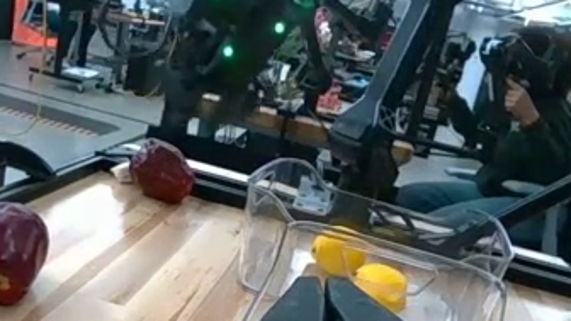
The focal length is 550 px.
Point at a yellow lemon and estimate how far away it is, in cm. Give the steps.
Position in the image: (381, 281)
Opposite edges: (362, 266), (405, 299)
Size in the image = sqrt((405 - 362)^2 + (299 - 266)^2) = 54 px
Real size ≈ 5.3 cm
Depth = focal length * real size / size in the image = 550 * 5.3 / 54 = 54.0 cm
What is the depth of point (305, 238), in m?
0.61
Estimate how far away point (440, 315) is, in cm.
57.5
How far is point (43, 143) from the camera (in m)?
3.71
